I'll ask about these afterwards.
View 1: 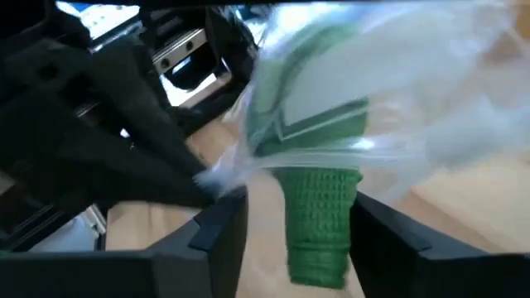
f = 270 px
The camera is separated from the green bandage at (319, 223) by 8.0 cm.
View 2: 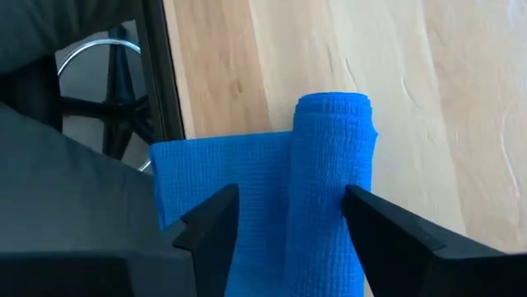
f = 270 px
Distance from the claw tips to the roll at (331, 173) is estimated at 1.9 cm.
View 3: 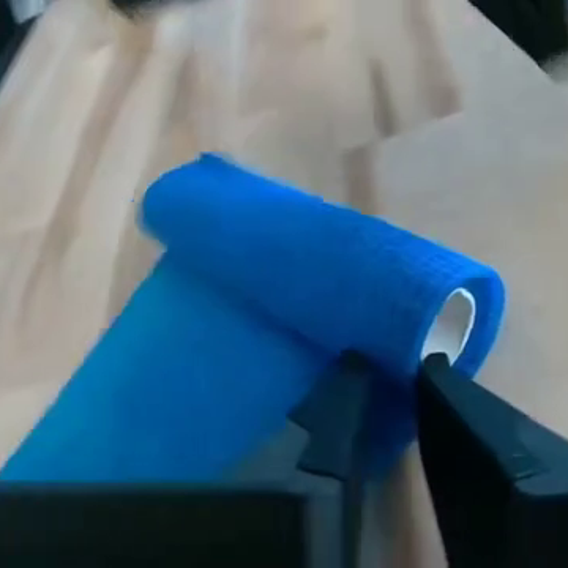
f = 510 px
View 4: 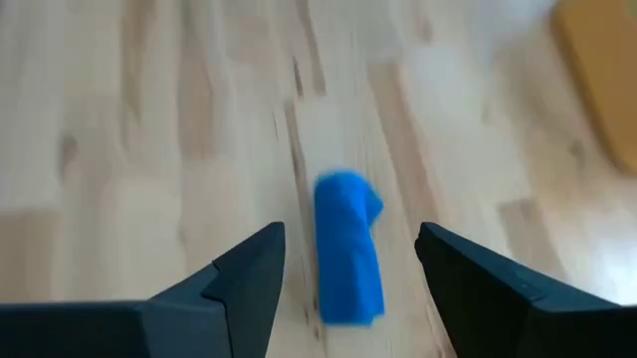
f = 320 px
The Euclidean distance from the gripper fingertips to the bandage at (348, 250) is 11.8 cm.
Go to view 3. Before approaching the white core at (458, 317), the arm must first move 1.3 cm right and 1.3 cm up.
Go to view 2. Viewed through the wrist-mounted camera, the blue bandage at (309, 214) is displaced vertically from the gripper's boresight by 1.3 cm down.
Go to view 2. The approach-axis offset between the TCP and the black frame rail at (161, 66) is 7.8 cm.
